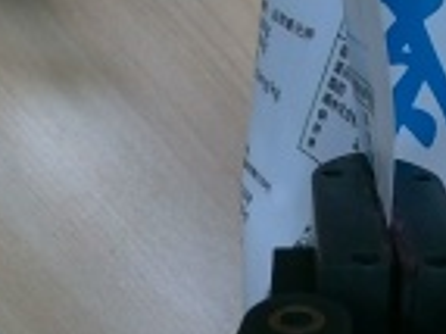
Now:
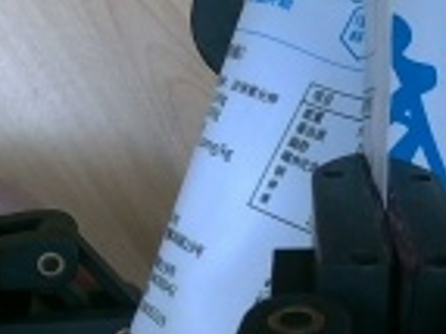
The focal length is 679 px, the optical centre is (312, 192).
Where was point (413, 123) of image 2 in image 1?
moved
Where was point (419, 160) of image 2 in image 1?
moved
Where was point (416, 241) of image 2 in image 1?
on the gripper
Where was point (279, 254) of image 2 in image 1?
on the gripper
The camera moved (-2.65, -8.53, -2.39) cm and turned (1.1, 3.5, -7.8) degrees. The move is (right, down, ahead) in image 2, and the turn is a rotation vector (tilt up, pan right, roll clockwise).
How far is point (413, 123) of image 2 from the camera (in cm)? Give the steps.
In image 1: it moved, so can't triangulate
Depth ≈ 11.8 cm
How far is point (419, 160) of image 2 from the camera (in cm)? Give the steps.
In image 1: it moved, so can't triangulate
Depth ≈ 11.9 cm
